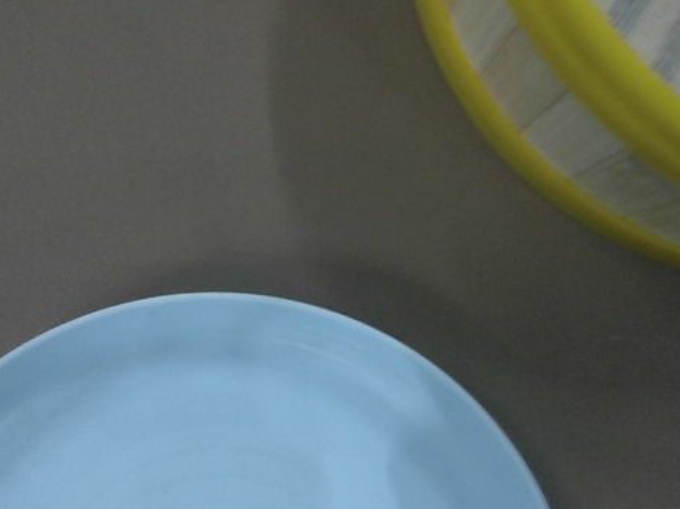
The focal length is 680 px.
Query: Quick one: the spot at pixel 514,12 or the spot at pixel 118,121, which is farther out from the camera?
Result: The spot at pixel 118,121
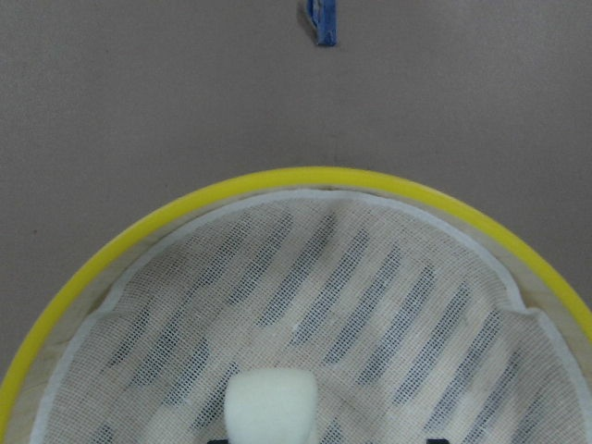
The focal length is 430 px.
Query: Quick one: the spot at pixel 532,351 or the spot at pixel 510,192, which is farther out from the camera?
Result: The spot at pixel 510,192
